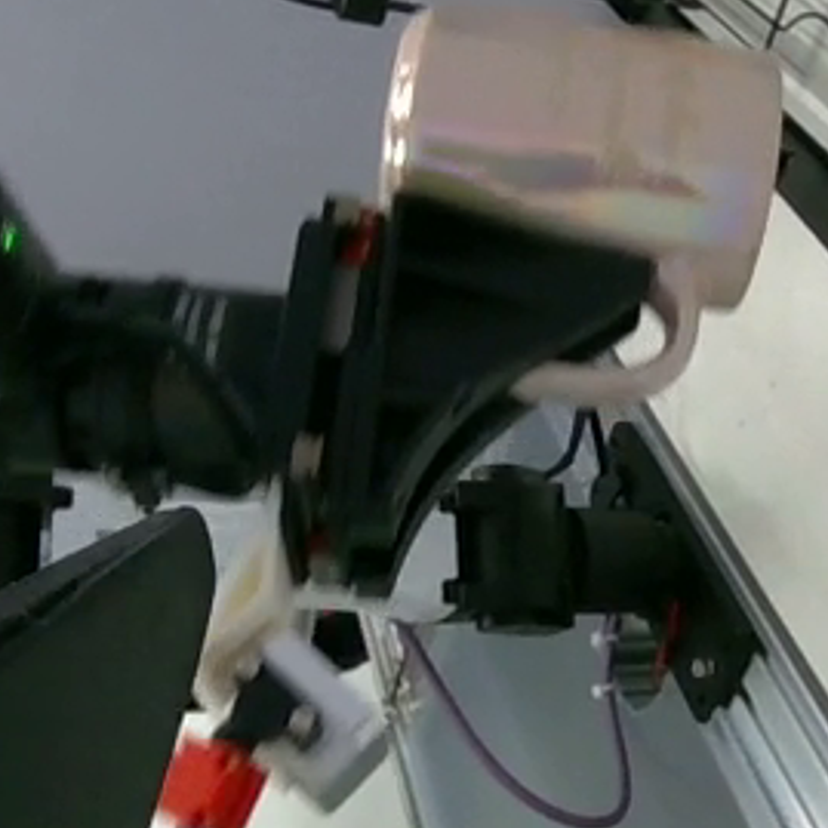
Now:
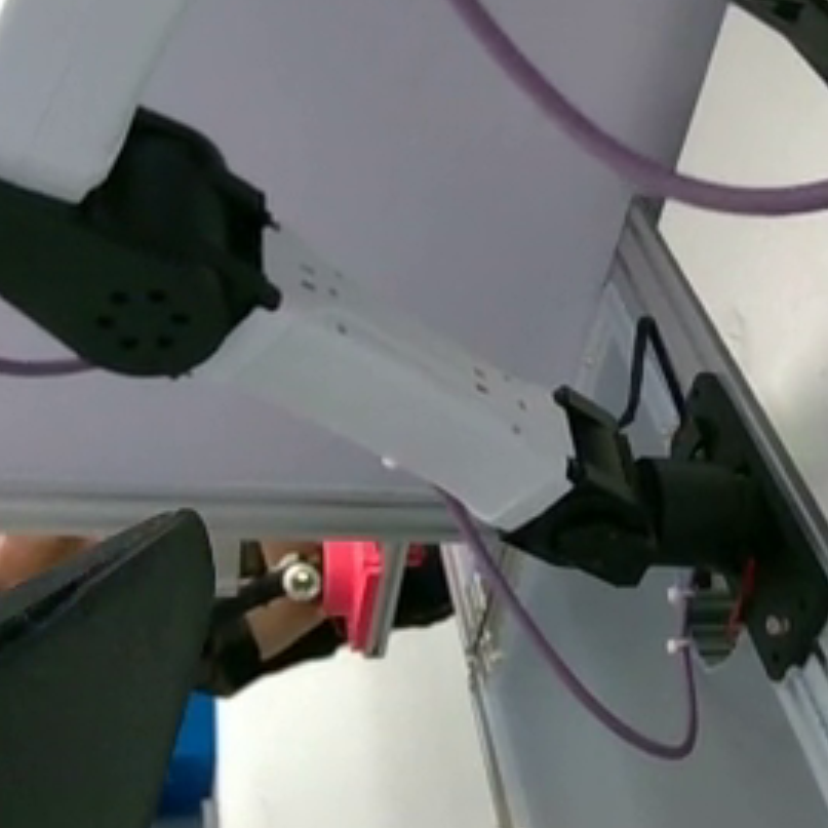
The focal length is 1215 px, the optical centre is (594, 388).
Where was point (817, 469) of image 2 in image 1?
[738, 519]
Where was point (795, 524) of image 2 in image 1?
[717, 570]
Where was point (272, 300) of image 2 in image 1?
moved
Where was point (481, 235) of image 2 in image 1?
hidden
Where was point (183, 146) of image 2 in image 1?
moved
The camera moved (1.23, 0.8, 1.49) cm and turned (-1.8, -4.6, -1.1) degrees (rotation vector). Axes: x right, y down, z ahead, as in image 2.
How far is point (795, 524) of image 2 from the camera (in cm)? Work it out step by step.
Match in image 1: (717, 570)
Lens distortion: small
Without the rotation = (717, 570) rotated by (1.8, 4.6, 1.1) degrees = (813, 536)
Shift in x = 813 - 795 = 18 px
Pixels from centre = 813 - 594 = 219 px
Depth = (focal length · move right - pixels from centre · move ahead) / shift = (1215 · 1.23 - 219 · 1.49) / 18 = (1494.45 - 326.31) / 18 = 1168.14 / 18 = 64.9 cm
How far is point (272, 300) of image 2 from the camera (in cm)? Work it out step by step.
Match in image 1: it moved, so can't triangulate
Estimated depth ≈ 48.4 cm
